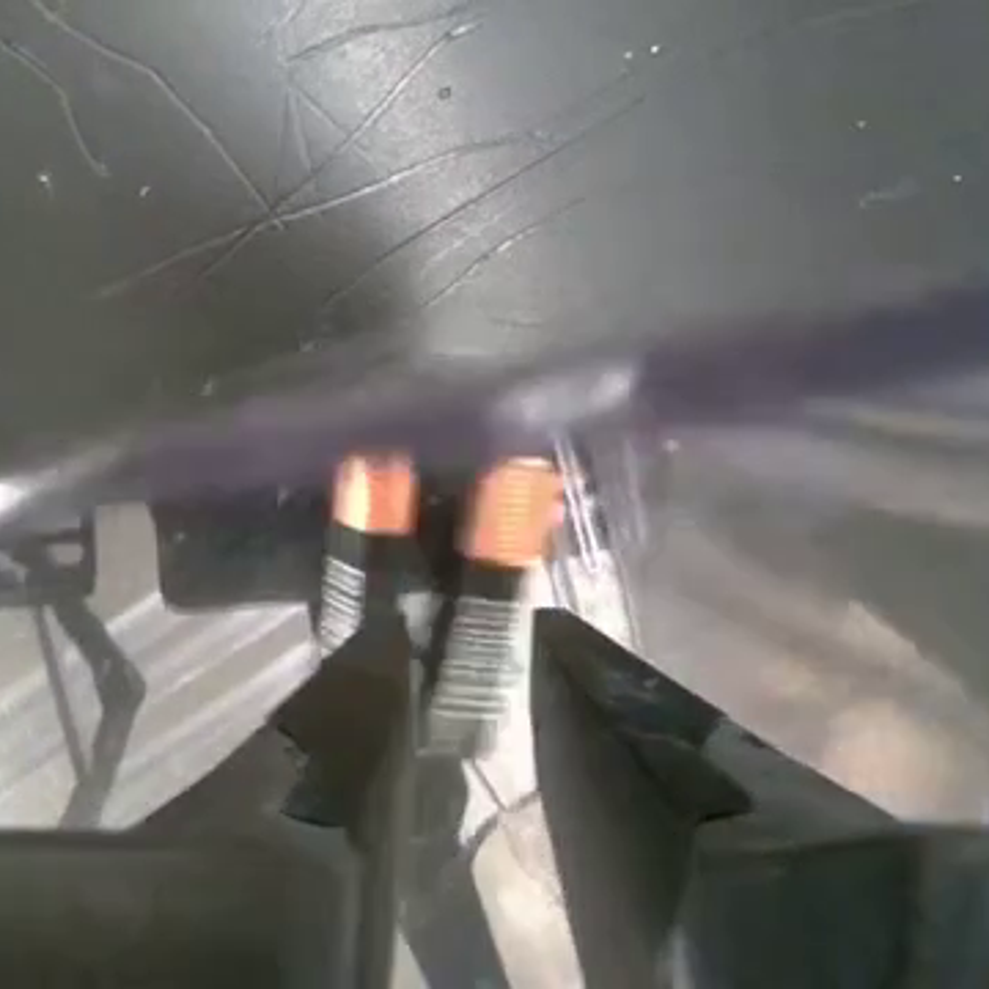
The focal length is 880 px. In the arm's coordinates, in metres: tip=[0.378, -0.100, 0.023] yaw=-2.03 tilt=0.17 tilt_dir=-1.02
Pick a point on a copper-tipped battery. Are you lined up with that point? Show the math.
Copper-tipped battery: at (515, 506)
Spot straight below the gripper: (437, 590)
Error right in the image ≈ 0.013 m
Error up in the image ≈ 0.011 m
Image right, in the arm's axes = (cos(yaw), sin(yaw)) = (cos(-2.03), sin(-2.03)) = (-0.443, -0.896)
Image up, in the arm's axes = (-sin(yaw), cos(yaw)) = (0.896, -0.443)
Move = error right · image right + error up · image up = 0.013 · (-0.443, -0.896) + 0.011 · (0.896, -0.443) = (0.004, -0.017) m
New position = tip + move = (0.378, -0.100) + (0.004, -0.017) = (0.382, -0.117) m
Length of the move = √(0.004² + (-0.017)²) = 0.017 m
Lined up (within 0.02 m)? 0.017 < 0.02, so yes
